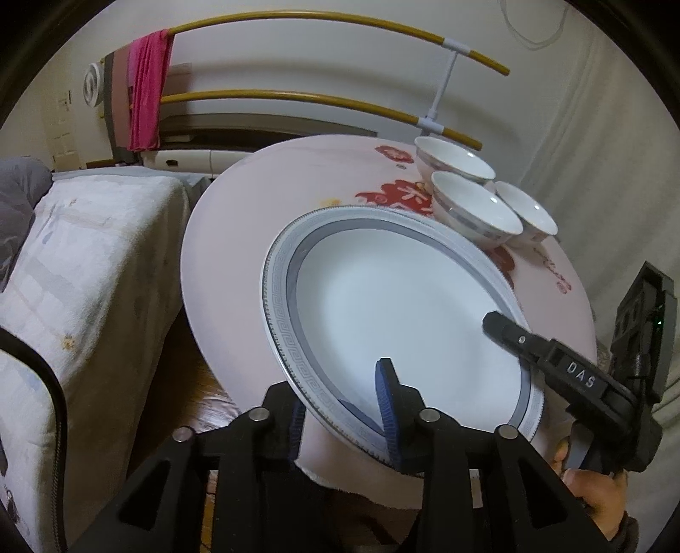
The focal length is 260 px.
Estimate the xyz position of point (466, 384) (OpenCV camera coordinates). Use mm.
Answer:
(78, 56, 147)

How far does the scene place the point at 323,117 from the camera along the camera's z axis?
136.4 centimetres

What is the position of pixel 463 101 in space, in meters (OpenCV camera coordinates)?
(0.728, -1.151, 1.138)

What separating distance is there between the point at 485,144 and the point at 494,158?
0.118 m

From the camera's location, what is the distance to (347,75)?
112.1 centimetres

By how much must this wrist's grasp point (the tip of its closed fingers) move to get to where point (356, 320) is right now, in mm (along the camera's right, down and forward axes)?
(9, -20, 26)

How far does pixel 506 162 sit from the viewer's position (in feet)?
4.440

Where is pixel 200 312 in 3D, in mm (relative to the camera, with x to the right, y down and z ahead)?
(-112, 13, 191)

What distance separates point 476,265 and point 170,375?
103.7cm

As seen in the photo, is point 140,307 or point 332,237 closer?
point 332,237

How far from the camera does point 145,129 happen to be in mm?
1038

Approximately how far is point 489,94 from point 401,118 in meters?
0.693

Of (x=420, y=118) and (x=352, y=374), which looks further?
(x=420, y=118)

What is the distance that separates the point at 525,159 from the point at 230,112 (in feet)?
6.534

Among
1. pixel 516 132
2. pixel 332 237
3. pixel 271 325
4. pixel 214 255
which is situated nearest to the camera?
pixel 271 325

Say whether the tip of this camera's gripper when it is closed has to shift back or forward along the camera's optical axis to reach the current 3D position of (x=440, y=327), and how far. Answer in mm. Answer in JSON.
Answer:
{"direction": "forward", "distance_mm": 44}

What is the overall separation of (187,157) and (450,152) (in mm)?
1545

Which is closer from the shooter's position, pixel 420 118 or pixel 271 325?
pixel 271 325

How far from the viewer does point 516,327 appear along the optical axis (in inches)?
6.14

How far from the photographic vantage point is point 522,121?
1103mm

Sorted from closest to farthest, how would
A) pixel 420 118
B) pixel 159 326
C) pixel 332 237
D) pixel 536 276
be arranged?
pixel 332 237 < pixel 536 276 < pixel 159 326 < pixel 420 118

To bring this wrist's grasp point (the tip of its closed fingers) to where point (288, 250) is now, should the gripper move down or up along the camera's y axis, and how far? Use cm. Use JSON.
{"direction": "up", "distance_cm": 6.0}

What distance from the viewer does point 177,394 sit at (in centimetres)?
79.6

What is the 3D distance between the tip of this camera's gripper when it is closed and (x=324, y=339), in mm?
17

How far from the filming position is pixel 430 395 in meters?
0.138

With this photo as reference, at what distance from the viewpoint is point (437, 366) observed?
0.153 m

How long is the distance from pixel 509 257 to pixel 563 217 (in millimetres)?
1090
